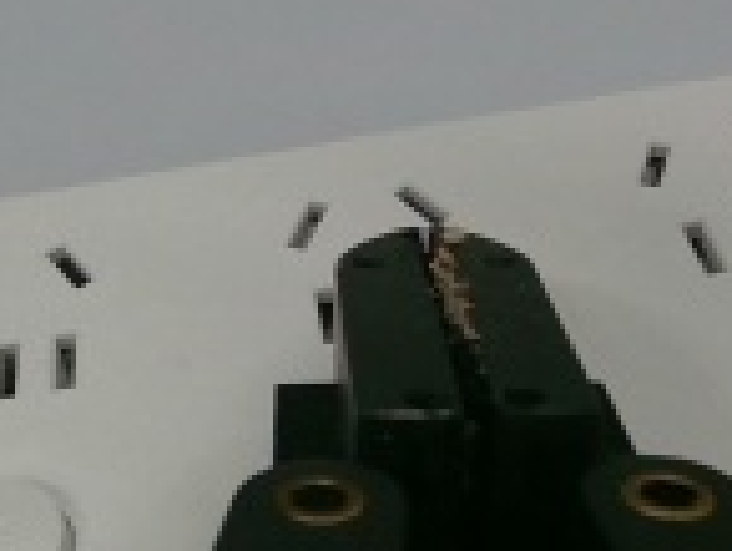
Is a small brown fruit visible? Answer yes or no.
No
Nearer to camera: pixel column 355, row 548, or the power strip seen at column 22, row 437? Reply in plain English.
In the depth comparison of pixel column 355, row 548 and the power strip seen at column 22, row 437, the closer one is pixel column 355, row 548.
